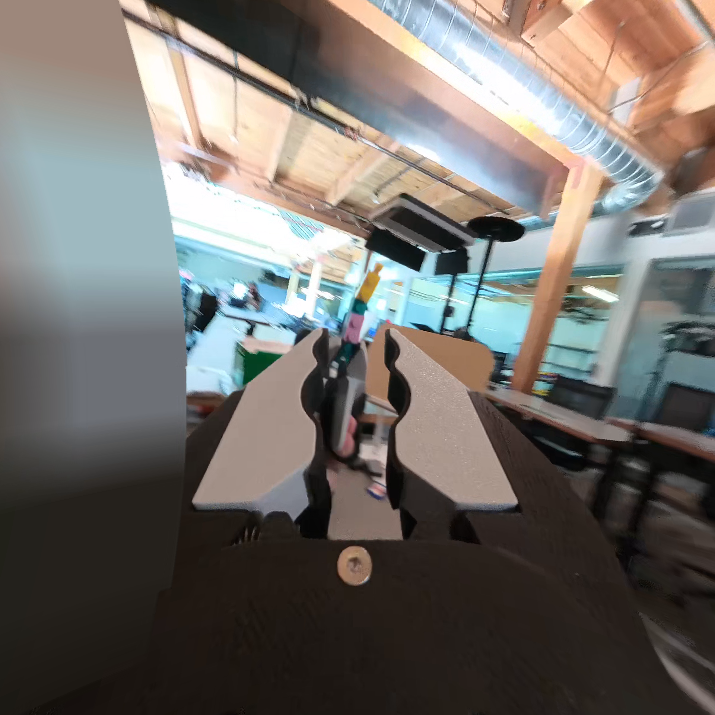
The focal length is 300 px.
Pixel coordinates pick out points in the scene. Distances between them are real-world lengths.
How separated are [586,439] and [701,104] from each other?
8.354 ft

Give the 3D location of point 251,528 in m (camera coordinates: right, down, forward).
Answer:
(-0.022, 0.036, 0.063)

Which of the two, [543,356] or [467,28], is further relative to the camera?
[543,356]

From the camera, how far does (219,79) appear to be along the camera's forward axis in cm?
364.1

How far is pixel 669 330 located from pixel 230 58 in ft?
14.224

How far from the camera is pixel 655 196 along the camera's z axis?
2993mm

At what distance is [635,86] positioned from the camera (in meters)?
2.422

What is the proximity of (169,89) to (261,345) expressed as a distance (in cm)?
523.4

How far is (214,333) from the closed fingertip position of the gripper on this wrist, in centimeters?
202.0

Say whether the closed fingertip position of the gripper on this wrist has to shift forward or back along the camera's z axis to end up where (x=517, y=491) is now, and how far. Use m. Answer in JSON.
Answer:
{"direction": "back", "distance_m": 0.088}

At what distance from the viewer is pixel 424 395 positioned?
9.3 centimetres

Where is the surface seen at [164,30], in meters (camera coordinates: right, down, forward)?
(-1.683, -2.857, 2.620)

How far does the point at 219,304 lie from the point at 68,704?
474.2 cm

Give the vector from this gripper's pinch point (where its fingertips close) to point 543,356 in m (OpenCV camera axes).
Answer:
(1.788, 0.005, 2.730)

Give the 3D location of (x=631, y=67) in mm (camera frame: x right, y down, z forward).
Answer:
(2141, -2267, 2348)

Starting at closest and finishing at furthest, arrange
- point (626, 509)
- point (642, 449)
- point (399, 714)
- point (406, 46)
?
point (399, 714) < point (642, 449) < point (406, 46) < point (626, 509)

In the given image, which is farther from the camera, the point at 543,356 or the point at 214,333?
the point at 543,356

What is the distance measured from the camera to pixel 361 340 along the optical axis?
0.557 ft

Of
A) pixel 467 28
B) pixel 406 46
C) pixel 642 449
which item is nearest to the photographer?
pixel 642 449

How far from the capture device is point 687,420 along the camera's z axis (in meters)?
1.890

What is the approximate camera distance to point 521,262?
4.765 m

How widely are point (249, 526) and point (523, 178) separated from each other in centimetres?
351.5

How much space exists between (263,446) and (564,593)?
0.066 meters

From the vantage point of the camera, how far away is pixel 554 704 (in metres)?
0.037

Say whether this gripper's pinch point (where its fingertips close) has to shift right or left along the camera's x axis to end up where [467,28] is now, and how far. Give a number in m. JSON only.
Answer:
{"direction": "right", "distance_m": 0.593}

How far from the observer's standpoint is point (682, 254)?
2992 mm

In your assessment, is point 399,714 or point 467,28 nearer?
point 399,714
